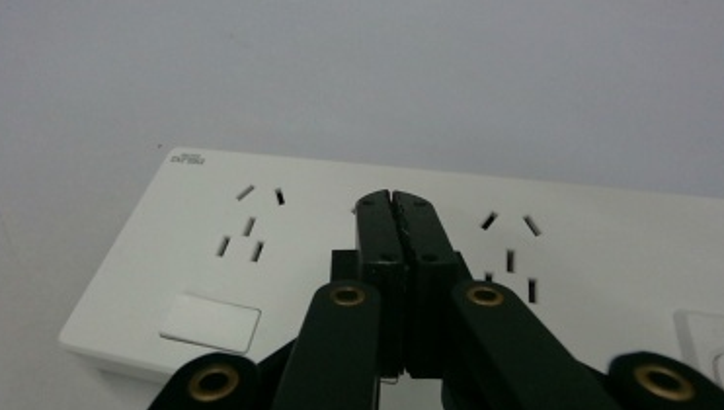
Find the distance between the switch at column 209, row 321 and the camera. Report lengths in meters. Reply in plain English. Measured from the camera, the switch at column 209, row 321 is 0.129 meters away.
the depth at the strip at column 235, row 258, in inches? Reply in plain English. From the lens, the strip at column 235, row 258 is about 5.6 inches away.
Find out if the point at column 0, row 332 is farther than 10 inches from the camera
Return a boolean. false
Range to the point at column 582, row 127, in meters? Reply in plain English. Measured from the camera, the point at column 582, row 127 is 0.195 meters away.
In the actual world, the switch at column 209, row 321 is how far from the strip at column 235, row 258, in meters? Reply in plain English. A string stretched from the switch at column 209, row 321 to the strip at column 235, row 258 would measure 0.022 meters.
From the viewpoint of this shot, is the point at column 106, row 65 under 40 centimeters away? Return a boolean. true
